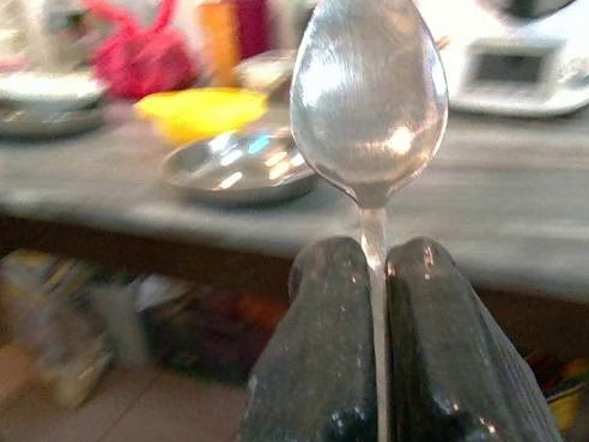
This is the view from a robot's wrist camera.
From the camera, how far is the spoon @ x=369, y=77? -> Estimated at 0.119 meters.
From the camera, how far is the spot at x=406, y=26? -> Estimated at 0.121 meters.
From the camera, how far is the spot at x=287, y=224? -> Estimated at 0.391 meters.
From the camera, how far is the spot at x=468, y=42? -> Estimated at 0.687 meters.
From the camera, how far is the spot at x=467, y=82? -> Estimated at 0.670 meters.
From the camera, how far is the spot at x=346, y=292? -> Estimated at 0.074 meters.
